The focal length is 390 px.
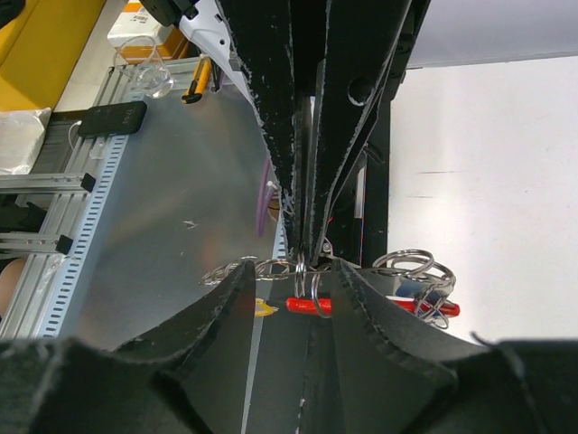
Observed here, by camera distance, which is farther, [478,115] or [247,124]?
[247,124]

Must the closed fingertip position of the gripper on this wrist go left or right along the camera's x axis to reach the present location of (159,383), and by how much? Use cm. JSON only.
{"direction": "left", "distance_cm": 1.7}

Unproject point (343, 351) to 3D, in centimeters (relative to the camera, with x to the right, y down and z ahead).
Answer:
(1.5, 3.7, 10.5)

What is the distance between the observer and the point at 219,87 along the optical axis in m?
0.763

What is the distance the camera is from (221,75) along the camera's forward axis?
765 mm

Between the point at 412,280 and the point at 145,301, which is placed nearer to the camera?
the point at 412,280

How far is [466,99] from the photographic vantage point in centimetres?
61.2

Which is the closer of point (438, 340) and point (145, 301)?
point (438, 340)

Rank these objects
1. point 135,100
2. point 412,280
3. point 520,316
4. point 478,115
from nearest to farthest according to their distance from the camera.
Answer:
point 412,280, point 520,316, point 478,115, point 135,100

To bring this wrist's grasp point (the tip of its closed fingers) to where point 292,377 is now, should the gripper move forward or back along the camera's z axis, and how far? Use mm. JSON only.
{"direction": "forward", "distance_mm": 345}

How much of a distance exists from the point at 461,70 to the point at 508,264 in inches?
13.30

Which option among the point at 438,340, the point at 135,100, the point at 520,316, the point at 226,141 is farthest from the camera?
the point at 135,100

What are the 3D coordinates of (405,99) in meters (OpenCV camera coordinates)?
(0.194, -0.196, 0.643)

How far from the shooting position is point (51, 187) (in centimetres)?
75.3

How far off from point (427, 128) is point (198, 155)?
393mm

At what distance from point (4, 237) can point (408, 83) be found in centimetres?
76.9

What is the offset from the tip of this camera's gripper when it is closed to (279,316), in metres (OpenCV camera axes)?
(-0.014, 0.116, 0.384)

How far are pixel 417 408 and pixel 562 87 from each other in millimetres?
697

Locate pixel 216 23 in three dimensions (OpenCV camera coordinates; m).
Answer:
(-0.077, -0.205, 0.413)

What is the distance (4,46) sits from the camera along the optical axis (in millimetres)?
1932

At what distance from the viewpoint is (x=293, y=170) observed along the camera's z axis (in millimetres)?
142

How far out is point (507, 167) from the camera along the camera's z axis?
1.790ft

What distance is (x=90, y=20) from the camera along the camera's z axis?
240.9 centimetres

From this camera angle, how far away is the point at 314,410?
471 mm

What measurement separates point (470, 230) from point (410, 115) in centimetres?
21.6

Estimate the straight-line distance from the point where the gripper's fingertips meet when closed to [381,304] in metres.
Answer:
0.055

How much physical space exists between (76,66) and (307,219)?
266.8 centimetres
